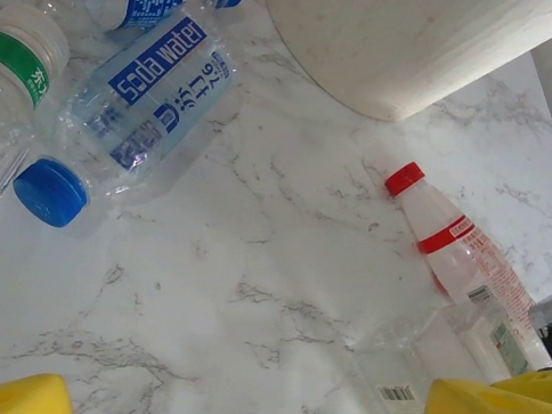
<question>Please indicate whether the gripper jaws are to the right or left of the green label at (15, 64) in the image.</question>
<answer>Right.</answer>
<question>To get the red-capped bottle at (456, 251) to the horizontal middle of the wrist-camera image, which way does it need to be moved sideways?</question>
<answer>Left.</answer>
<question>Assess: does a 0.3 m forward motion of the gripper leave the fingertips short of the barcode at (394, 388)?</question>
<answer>No.</answer>
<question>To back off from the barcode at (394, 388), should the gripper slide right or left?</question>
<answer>Left.</answer>
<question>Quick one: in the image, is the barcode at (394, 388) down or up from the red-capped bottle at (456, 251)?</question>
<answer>Down.</answer>
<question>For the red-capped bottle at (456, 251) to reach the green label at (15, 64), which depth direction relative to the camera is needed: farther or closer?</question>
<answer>Closer.</answer>
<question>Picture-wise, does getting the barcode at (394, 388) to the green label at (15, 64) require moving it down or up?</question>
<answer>Up.</answer>
